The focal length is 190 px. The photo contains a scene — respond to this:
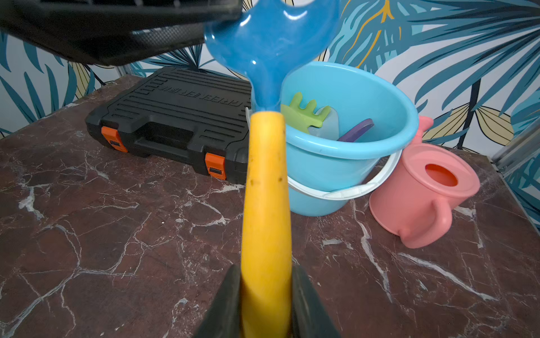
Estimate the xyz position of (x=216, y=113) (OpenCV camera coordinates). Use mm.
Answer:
(-103, -106, 404)

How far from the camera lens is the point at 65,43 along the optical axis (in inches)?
3.59

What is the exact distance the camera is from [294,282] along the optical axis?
0.264 ft

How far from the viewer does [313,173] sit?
241 millimetres

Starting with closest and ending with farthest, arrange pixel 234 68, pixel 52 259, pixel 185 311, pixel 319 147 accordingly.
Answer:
pixel 234 68
pixel 319 147
pixel 185 311
pixel 52 259

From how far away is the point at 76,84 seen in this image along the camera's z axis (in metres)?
0.596

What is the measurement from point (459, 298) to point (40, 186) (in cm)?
72.3

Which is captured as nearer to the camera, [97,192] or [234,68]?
[234,68]

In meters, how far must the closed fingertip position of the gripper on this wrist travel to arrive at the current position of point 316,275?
0.224

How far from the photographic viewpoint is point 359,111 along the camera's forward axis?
33.2cm

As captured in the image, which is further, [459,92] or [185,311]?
[459,92]

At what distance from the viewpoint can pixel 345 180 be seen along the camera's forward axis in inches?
9.64

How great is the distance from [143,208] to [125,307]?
142 millimetres

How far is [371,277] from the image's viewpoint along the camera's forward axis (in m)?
0.283

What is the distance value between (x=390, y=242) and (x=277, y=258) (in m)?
0.332

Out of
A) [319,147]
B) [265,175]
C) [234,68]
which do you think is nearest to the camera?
[265,175]

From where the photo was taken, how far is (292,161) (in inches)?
9.54

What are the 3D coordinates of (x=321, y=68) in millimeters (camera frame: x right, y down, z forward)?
(98, -160, 330)

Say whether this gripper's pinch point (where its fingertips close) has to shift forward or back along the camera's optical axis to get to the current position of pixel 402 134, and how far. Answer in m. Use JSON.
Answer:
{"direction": "forward", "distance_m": 0.109}

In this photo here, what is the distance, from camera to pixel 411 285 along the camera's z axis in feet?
0.913

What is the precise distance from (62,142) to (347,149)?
605mm

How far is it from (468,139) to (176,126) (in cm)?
71.9

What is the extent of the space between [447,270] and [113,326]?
476mm

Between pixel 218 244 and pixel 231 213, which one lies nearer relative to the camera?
pixel 218 244

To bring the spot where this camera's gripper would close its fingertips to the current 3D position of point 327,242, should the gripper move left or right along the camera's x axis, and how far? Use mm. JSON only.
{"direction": "right", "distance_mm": 103}

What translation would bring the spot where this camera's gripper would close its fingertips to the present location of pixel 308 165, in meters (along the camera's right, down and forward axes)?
(0.053, -0.052, 0.140)

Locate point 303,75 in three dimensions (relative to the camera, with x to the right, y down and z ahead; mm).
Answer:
(66, -149, 334)
